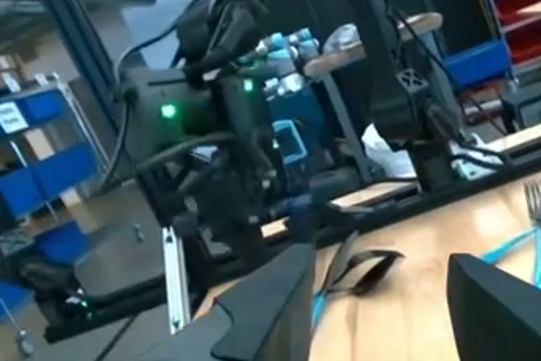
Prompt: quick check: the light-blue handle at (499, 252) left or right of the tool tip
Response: Pretty sure it's right.

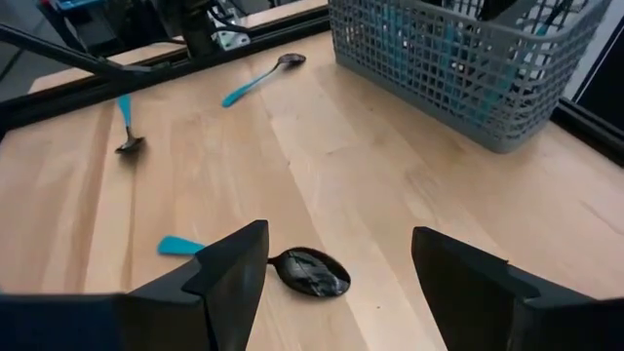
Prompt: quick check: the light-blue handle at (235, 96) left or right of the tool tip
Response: Pretty sure it's left.

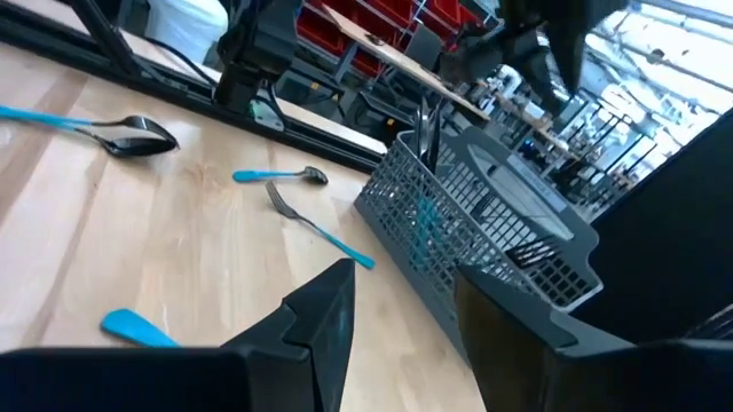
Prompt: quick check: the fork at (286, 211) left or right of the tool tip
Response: Pretty sure it's left.

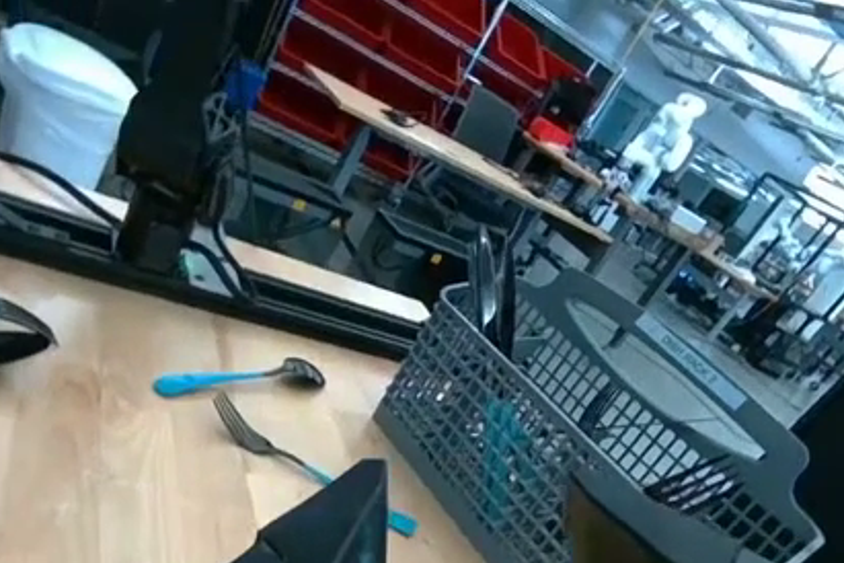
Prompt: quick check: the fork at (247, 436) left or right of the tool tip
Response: Pretty sure it's left.

